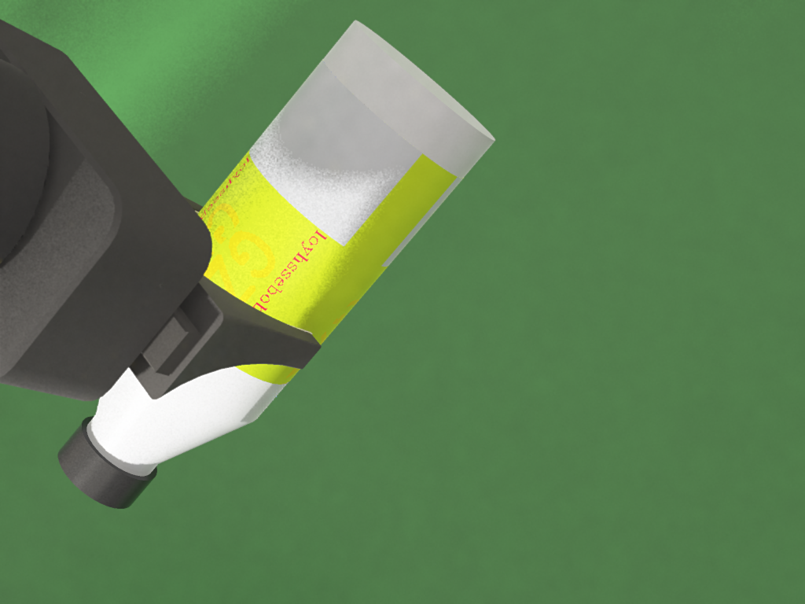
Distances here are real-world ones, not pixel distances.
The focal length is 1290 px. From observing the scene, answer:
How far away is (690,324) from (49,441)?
0.771m

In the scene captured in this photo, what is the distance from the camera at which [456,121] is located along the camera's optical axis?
37.1 centimetres

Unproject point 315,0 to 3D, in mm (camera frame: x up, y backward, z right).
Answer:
(385, -1647, -111)

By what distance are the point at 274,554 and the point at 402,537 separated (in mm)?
149

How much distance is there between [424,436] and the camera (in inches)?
58.91

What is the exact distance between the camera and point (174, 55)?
1.649 metres

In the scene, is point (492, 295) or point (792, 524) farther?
point (492, 295)

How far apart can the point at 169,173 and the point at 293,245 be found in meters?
1.267

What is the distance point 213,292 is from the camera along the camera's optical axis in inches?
13.03

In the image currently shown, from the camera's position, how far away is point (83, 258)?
288 mm

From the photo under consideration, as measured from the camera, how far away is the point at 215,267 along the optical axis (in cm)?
38.3

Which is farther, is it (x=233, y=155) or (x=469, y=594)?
(x=233, y=155)

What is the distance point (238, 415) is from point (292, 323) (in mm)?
36

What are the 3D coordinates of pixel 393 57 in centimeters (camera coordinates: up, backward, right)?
(7.1, -37.4, -0.3)

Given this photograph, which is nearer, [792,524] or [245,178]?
[245,178]

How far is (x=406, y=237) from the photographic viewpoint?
39.3cm

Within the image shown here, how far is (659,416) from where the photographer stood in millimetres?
1474
